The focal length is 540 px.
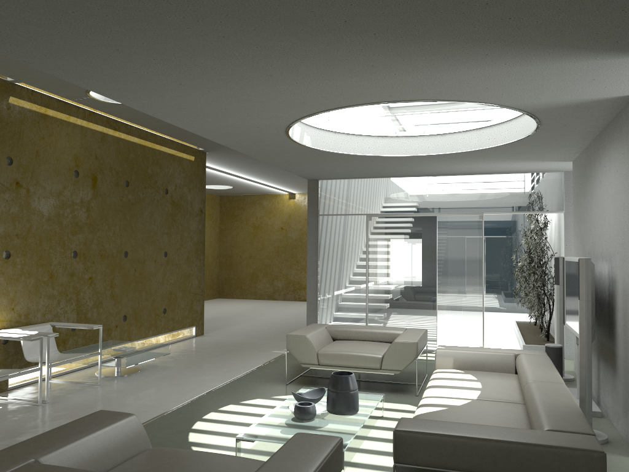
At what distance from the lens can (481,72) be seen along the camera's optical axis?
3618 mm

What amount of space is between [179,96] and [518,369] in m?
3.58

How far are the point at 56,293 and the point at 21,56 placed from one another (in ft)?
12.4

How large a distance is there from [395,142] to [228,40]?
390 cm

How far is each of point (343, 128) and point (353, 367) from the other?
2.76 m

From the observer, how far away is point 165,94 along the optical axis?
4.17 m

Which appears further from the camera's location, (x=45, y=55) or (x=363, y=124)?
(x=363, y=124)

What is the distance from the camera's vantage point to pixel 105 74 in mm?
3698

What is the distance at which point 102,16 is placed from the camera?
2786 millimetres

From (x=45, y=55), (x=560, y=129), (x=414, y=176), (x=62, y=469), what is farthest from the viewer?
(x=414, y=176)

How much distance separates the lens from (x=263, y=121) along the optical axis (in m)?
5.01

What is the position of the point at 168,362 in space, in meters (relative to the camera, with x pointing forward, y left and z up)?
(7.32, 1.96, -1.71)

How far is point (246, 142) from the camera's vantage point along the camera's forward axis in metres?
5.97

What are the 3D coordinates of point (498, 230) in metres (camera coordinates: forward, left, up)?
(13.92, -4.70, 0.13)

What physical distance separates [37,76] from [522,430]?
5.54 meters

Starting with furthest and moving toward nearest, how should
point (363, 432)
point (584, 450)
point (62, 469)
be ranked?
point (363, 432), point (584, 450), point (62, 469)

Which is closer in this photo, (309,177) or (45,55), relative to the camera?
(45,55)

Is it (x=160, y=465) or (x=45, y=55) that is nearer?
(x=160, y=465)

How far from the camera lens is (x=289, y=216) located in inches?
660

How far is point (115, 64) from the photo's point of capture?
350 centimetres

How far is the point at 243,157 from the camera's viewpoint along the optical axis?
10.4 m

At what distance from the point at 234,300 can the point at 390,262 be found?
9176 millimetres

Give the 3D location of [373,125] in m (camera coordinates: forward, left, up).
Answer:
(6.32, -0.68, 1.28)
